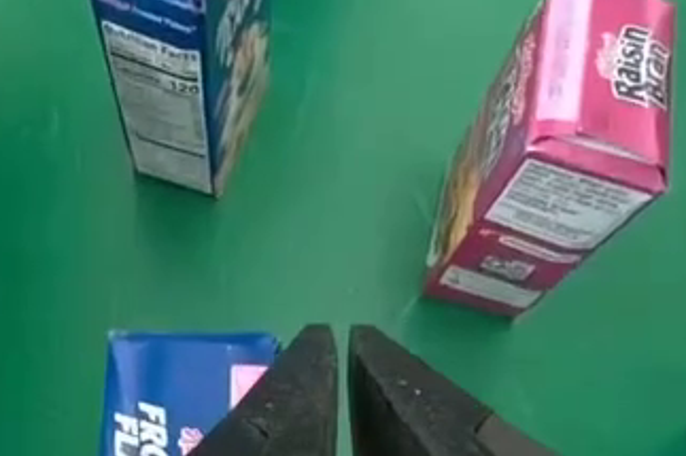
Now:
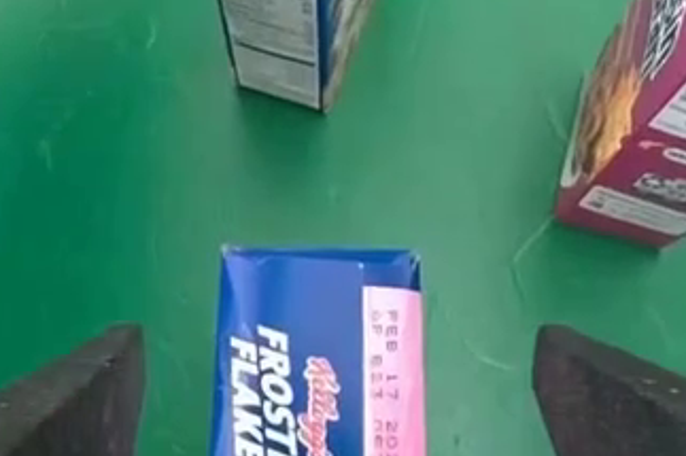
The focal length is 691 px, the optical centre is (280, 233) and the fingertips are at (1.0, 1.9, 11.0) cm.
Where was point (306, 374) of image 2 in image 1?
[181, 443]
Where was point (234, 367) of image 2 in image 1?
[117, 440]
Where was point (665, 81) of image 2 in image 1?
[495, 182]
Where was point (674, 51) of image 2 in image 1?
[500, 157]
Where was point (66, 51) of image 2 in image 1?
out of view
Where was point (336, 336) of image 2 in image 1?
[207, 408]
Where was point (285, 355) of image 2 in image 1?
[163, 427]
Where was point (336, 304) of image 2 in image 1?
[208, 381]
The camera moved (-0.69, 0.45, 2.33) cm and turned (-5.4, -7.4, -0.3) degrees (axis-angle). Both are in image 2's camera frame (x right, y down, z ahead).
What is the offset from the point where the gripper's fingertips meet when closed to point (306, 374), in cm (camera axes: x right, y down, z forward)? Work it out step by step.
Match in image 1: (181, 443)
Lens distortion: small
Corrected for the turn = (181, 443) rotated by (5.4, 7.4, 0.3) degrees = (271, 372)
Parallax in x = 271 - 306 = -35 px
Pixels from centre = 271 - 280 = -9 px
Depth = (focal length × move right - pixels from centre × move ahead) / parallax = (691 × (-0.69) - (-9) × 2.33) / (-35) = (-476.79 - (-20.97)) / (-35) = -455.82 / (-35) = 13.0 cm
Right of the camera = (x - centre x) × depth / focal length = (306 - 280) × 13.0 / 691 = 0.5 cm
Down from the camera = (y - centre y) × depth / focal length = (374 - 233) × 13.0 / 691 = 2.7 cm
From the fingertips = (right, down, depth) - fingertips = (0.5, 2.7, 13.0) - (1.0, 1.9, 11.0) = (-0.5, 0.8, 2.0) cm
Between the fingers? no
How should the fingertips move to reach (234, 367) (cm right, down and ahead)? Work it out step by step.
Match in image 1: (117, 440)
Lens distortion: small
Corrected for the turn = (117, 440) rotated by (5.4, 7.4, 0.3) degrees = (211, 367)
Parallax in x = 211 - 234 = -23 px
Pixels from centre = 211 - 280 = -69 px
Depth = (focal length × move right - pixels from centre × move ahead) / parallax = (691 × (-0.69) - (-69) × 2.33) / (-23) = (-476.79 - (-160.77)) / (-23) = -316.02 / (-23) = 13.7 cm
Right of the camera = (x - centre x) × depth / focal length = (234 - 280) × 13.7 / 691 = -0.9 cm
Down from the camera = (y - centre y) × depth / focal length = (367 - 233) × 13.7 / 691 = 2.7 cm
From the fingertips = (right, down, depth) - fingertips = (-0.9, 2.7, 13.7) - (1.0, 1.9, 11.0) = (-1.9, 0.8, 2.7) cm
Between the fingers? no
